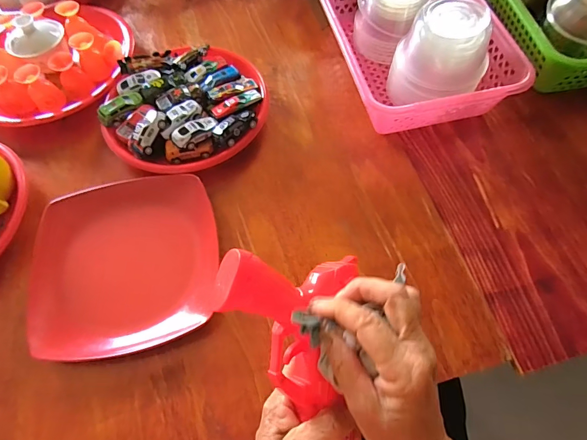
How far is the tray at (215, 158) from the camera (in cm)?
52.1
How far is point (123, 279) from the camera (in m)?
0.417
